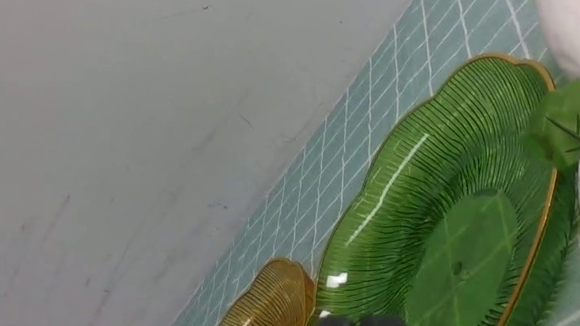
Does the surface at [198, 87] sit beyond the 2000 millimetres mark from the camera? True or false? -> False
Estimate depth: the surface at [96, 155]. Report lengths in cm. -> About 95.4 centimetres.
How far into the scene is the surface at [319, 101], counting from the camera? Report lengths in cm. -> Approximately 87.6 centimetres.
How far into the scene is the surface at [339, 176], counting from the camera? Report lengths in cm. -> Somewhere near 72.5 centimetres.
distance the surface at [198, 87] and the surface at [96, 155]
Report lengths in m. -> My estimate is 0.175 metres.
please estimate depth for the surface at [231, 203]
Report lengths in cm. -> 98.1 centimetres, roughly.
